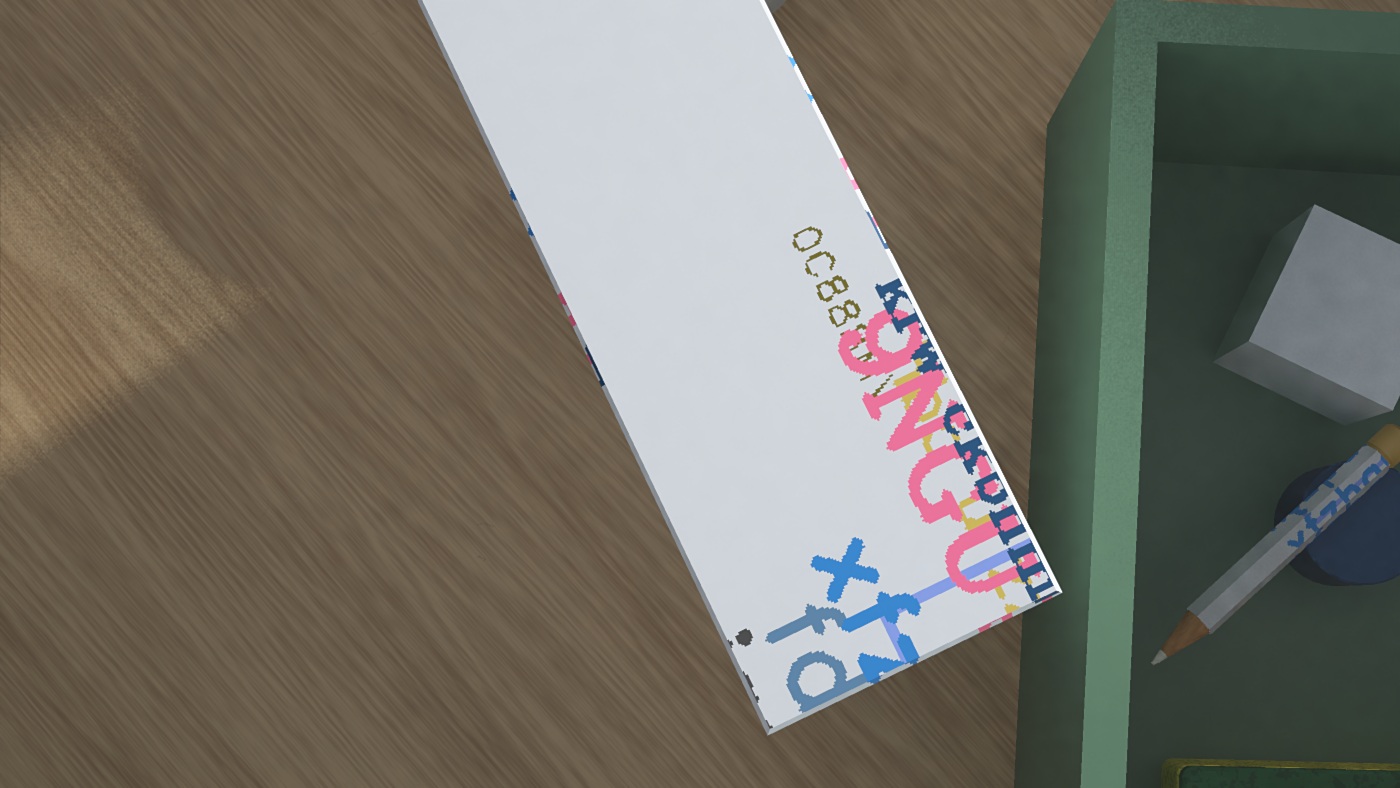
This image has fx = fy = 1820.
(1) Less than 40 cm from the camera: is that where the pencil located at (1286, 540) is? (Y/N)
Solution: N
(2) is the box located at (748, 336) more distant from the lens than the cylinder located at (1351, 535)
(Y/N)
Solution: N
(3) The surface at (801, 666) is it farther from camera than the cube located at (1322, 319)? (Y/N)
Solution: N
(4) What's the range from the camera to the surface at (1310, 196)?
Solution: approx. 56.1 cm
